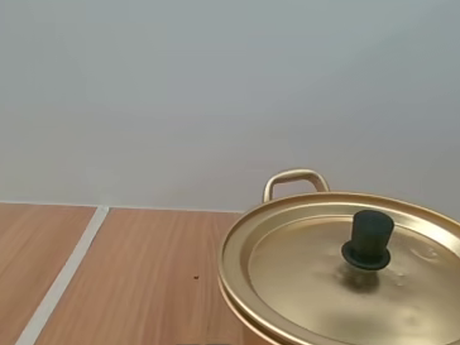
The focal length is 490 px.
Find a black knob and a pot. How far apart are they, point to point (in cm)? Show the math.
Black knob: pixel (367, 252), depth ≈ 27.1 cm
Pot: pixel (372, 305), depth ≈ 25.2 cm
Offset in the image plane ≈ 2.7 cm
Depth offset = 27.1 − 25.2 = 1.9 cm
Distance = √(offset in the image plane² + depth offset²) = √(2.7² + 1.9²) = 3.3 cm
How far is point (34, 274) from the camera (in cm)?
39.0
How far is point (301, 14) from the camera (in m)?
0.401
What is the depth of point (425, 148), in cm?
46.0
